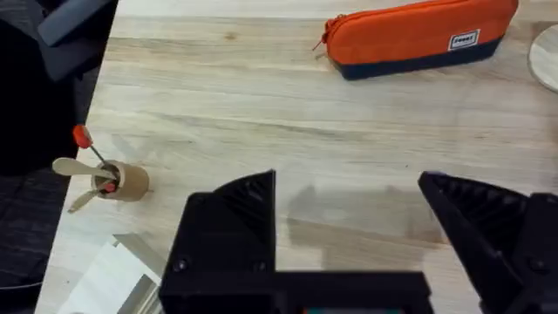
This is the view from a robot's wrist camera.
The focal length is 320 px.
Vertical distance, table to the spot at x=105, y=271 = 5.4 centimeters.
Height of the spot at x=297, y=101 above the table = 0.0 centimeters.
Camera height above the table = 45.9 centimeters.
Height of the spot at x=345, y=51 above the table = 5.6 centimeters.
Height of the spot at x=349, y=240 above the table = 0.0 centimeters.
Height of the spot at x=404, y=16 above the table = 9.7 centimeters.
